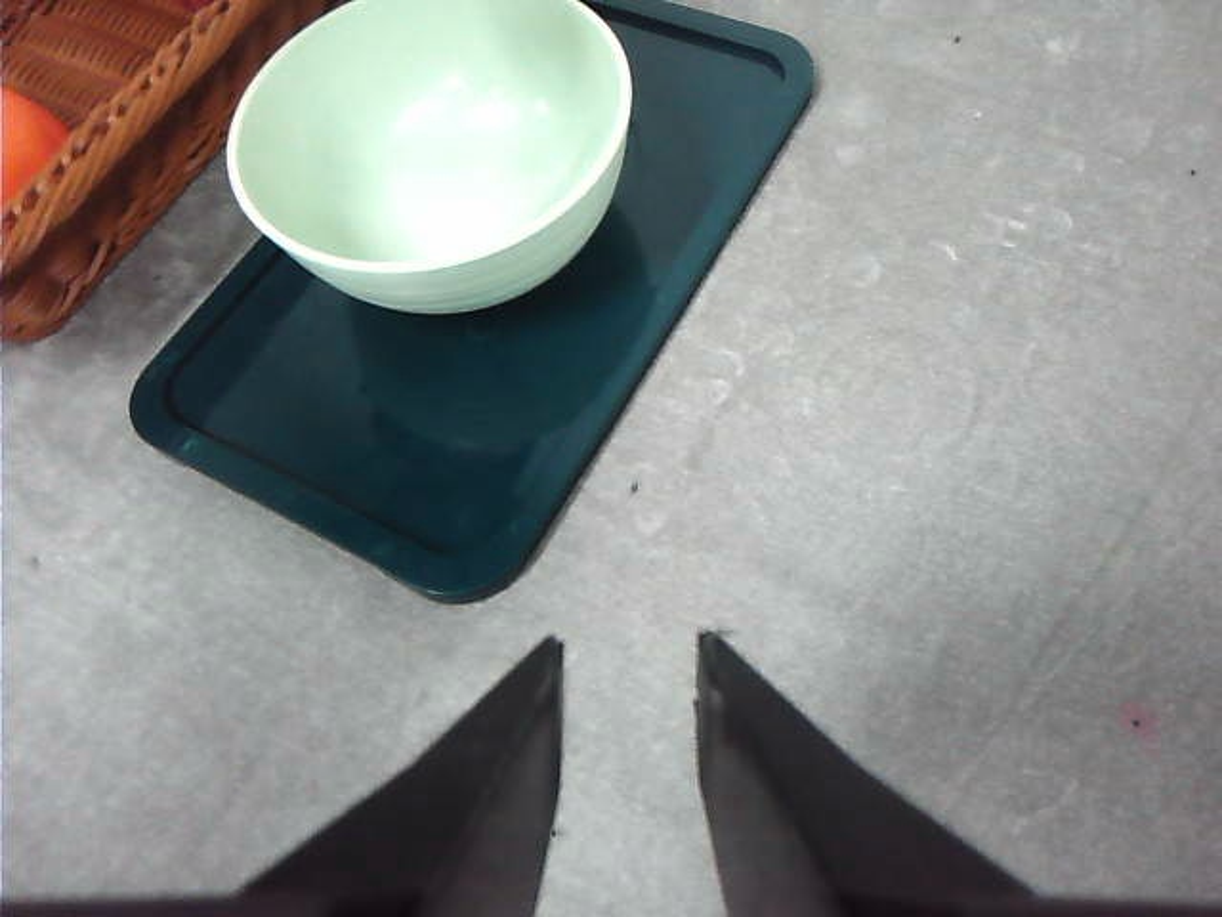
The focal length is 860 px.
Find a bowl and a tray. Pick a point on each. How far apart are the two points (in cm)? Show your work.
Bowl: pixel (426, 148), depth ≈ 33.1 cm
Tray: pixel (426, 440), depth ≈ 29.6 cm
Offset in the image plane ≈ 11.3 cm
Depth offset = 33.1 - 29.6 = 3.5 cm
Total distance = sqrt(offset in the image plane^2 + depth offset^2) = sqrt(11.3^2 + 3.5^2) = 11.8 cm
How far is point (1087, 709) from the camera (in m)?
0.243
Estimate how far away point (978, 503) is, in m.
0.271
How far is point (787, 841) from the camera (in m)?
0.076
